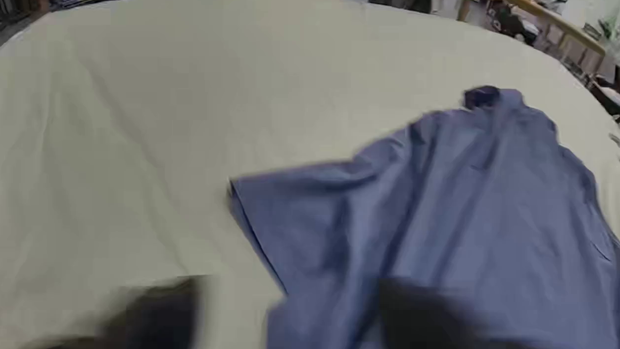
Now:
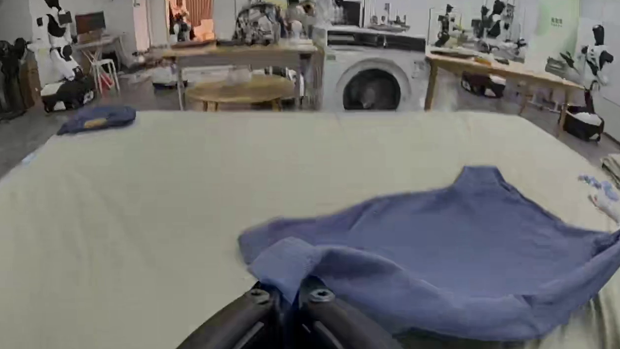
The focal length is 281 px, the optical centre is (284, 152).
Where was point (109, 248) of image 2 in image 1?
[70, 113]
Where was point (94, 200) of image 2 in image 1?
[68, 66]
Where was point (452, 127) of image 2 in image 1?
[489, 45]
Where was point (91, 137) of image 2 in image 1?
[85, 10]
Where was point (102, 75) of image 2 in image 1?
out of view
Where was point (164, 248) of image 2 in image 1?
[132, 111]
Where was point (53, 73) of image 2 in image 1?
out of view
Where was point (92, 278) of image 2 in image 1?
[42, 148]
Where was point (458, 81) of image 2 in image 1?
[489, 20]
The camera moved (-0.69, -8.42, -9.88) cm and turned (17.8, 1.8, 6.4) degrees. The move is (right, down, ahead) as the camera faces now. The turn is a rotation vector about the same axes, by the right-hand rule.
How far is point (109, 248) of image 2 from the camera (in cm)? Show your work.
Match in image 1: (70, 113)
Lens distortion: too large to triangulate
Depth by eye ≈ 39.3 cm
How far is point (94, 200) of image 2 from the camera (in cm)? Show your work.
Match in image 1: (68, 66)
Lens distortion: too large to triangulate
Depth by eye ≈ 49.4 cm
